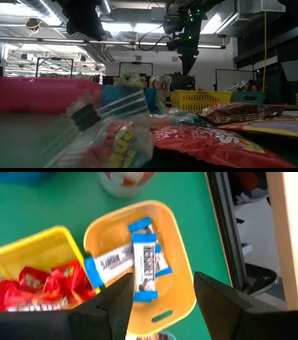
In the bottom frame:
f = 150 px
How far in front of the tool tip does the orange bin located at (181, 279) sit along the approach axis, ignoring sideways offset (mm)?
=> 99 millimetres
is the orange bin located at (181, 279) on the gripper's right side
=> yep
